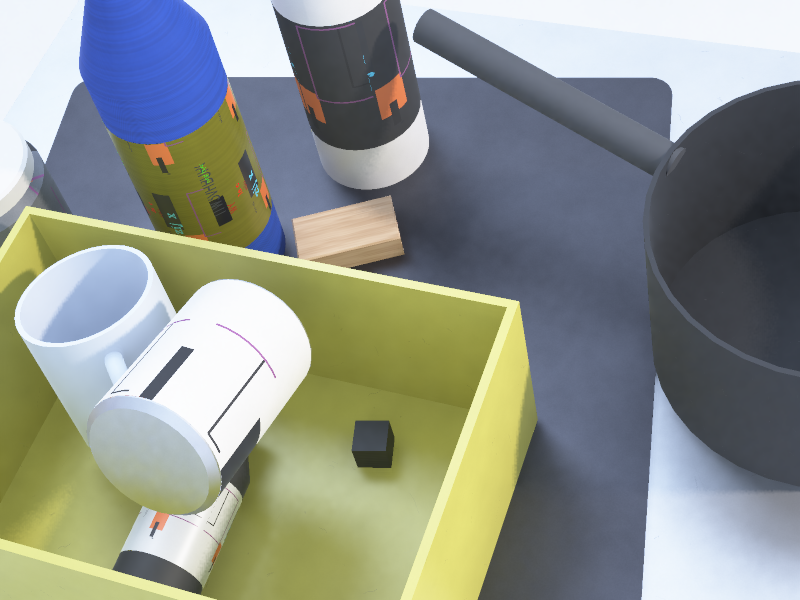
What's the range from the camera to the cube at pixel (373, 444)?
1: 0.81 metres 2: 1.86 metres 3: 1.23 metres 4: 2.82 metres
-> 1
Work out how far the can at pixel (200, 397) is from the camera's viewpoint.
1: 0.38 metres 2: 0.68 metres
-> 2
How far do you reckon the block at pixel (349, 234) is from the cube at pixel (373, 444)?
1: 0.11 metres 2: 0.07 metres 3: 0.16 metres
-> 3
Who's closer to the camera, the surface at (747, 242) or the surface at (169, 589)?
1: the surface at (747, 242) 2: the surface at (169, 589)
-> 2
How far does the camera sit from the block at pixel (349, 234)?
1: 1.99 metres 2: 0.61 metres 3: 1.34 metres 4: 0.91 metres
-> 4
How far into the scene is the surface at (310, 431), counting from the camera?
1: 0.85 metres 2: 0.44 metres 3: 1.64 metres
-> 1
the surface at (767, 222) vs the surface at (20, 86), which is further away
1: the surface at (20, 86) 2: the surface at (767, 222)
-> 1
